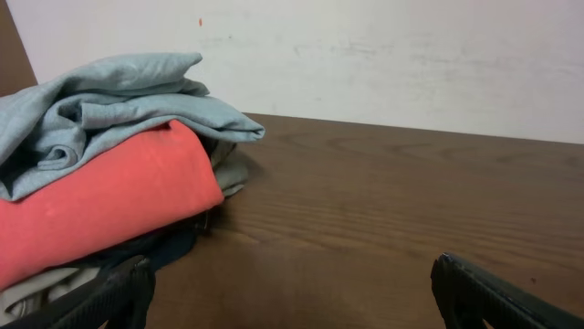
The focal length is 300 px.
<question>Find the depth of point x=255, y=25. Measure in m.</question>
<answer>0.52 m</answer>
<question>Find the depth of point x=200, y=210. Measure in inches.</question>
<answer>10 in</answer>
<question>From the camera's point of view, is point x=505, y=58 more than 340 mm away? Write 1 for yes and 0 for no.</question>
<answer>1</answer>
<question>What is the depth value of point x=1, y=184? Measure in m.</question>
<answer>0.19 m</answer>
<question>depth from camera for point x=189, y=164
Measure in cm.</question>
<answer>23 cm</answer>
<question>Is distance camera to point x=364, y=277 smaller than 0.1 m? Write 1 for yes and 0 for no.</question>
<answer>0</answer>
